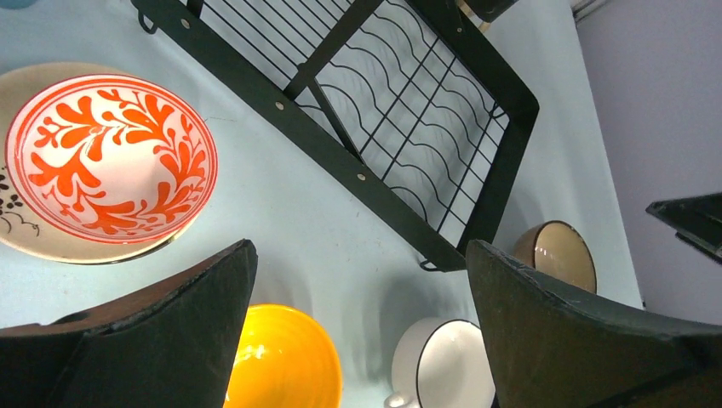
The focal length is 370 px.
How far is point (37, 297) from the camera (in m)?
0.251
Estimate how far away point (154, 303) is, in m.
0.085
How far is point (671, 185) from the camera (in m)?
0.693
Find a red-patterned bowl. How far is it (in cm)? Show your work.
Location: (111, 157)
Opposite edges: (111, 75), (111, 242)
Size in pixels = 242 - 75 = 167 px
Actual size ≈ 11.3 cm
Distance = focal length · actual size / size in pixels = 370 · 11.3 / 167 = 25.0 cm
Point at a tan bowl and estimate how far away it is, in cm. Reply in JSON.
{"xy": [550, 248], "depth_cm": 50.4}
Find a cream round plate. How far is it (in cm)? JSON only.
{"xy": [28, 234], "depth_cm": 24.2}
